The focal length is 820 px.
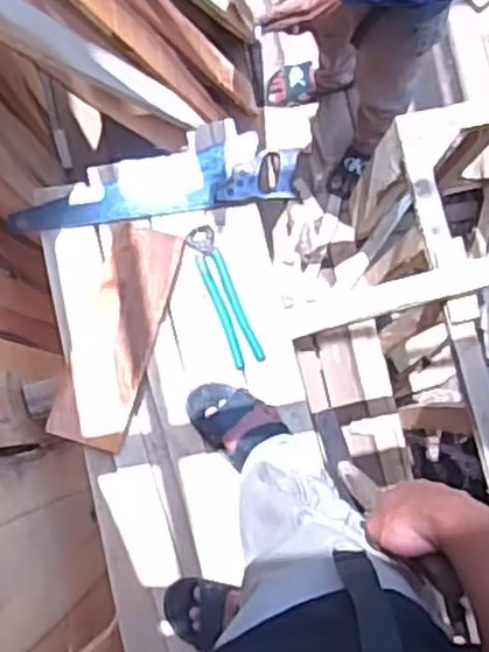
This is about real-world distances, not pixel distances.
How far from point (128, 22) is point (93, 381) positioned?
607 millimetres

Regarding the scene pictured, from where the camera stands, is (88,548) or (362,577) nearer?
(362,577)

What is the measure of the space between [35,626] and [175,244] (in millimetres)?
623

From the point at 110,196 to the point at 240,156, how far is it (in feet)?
0.770

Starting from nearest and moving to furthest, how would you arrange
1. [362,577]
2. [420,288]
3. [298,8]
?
[362,577]
[298,8]
[420,288]

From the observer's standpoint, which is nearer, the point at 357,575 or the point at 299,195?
the point at 357,575

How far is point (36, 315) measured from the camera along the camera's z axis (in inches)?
58.44

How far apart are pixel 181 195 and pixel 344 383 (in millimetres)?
945

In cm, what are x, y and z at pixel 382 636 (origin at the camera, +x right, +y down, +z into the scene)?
(7.7, 17.5, 46.8)

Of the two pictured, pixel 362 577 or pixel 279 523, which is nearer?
pixel 362 577

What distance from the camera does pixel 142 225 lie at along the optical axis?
1.371m

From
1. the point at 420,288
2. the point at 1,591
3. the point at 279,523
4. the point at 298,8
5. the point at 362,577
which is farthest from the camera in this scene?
the point at 420,288

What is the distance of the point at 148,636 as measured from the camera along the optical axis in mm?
1291

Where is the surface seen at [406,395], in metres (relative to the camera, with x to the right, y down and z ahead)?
(0.493, 0.212, 2.510)

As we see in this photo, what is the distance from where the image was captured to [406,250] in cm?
161.0

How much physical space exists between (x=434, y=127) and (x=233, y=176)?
1.260ft

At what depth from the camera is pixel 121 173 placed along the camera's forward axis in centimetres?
139.7

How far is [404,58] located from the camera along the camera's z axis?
1544 millimetres

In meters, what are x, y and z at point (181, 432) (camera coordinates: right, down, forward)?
(-0.103, 0.171, 1.329)

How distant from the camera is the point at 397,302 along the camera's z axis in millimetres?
1358

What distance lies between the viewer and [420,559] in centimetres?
62.1

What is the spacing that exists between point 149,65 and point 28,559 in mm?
872

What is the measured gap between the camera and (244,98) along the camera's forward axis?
2.121 metres
